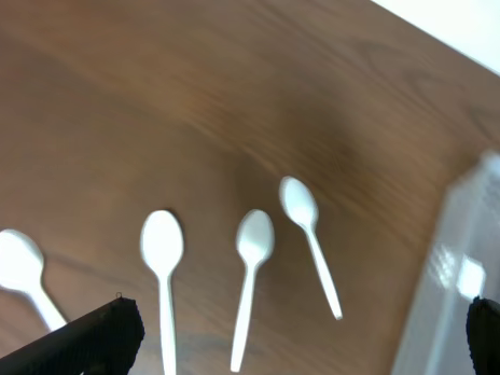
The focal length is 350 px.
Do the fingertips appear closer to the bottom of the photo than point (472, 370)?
No.
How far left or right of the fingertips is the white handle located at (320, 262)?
Right 2.4 cm.
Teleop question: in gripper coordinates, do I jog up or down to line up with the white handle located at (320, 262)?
Down.
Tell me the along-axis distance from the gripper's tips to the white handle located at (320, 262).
25.6 cm.
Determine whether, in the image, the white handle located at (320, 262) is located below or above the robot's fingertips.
Above.
